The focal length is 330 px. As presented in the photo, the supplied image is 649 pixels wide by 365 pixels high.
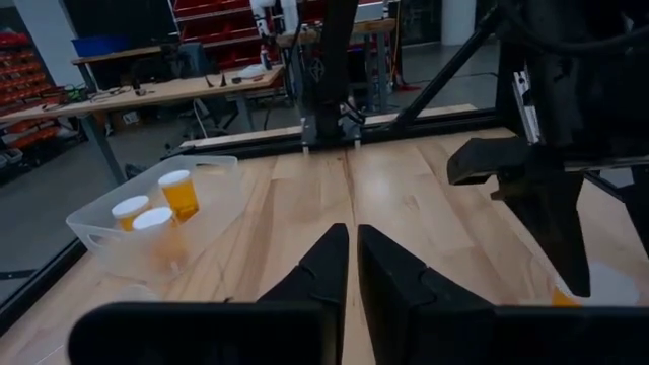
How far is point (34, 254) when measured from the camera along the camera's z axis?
2.082 metres

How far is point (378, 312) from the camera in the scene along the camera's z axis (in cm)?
8.0

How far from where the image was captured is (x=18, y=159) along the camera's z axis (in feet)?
11.574

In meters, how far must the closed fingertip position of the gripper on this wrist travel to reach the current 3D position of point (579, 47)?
0.186

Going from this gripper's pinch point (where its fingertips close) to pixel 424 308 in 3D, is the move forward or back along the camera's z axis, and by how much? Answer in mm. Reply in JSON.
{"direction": "back", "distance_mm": 53}

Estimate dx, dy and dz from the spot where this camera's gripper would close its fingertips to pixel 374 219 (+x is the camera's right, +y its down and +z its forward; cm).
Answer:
(5.4, 2.7, 33.5)

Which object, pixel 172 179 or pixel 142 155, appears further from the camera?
pixel 142 155

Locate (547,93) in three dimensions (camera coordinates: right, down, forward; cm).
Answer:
(14.1, -5.9, 20.9)

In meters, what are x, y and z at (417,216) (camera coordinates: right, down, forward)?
(0.120, 0.041, 0.436)

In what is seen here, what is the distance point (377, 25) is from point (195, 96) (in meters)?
1.302

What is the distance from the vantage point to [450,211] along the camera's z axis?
1.438 ft

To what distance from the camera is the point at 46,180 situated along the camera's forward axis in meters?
3.285

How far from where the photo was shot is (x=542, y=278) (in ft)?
1.043

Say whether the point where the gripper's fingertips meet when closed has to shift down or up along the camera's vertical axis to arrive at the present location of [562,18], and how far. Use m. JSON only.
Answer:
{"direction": "up", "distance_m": 0.124}

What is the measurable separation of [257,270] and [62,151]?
4830mm

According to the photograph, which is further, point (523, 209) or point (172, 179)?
point (172, 179)

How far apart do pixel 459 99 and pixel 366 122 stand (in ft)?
8.794

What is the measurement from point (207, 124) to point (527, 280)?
11.761 feet

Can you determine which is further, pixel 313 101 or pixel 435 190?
pixel 313 101

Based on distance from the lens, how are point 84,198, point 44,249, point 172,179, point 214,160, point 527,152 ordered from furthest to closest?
point 84,198 > point 44,249 > point 214,160 > point 172,179 > point 527,152

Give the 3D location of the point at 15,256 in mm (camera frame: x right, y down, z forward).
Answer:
(-2018, 455, 2106)

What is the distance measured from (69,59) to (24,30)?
50.5 centimetres

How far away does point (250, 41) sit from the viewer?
4.074 metres

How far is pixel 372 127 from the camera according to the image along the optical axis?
71.7 centimetres

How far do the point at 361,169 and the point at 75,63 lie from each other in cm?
513.0

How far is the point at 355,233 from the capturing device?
1.384ft

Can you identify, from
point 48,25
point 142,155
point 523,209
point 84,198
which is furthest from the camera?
point 48,25
